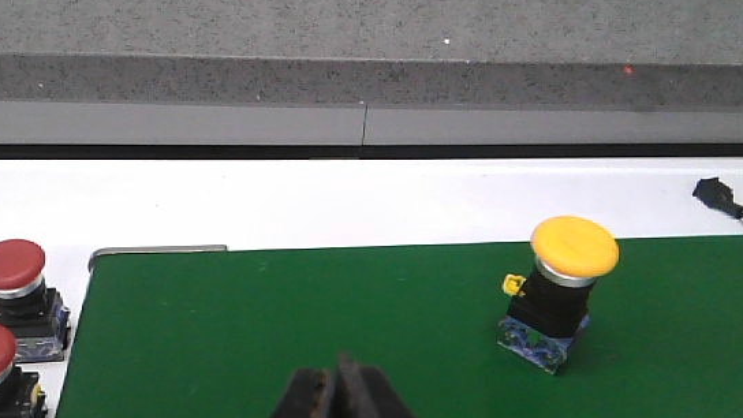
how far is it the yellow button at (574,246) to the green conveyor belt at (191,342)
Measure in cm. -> 19 cm
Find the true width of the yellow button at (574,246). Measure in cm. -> 4 cm
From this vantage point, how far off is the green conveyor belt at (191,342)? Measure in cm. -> 35 cm
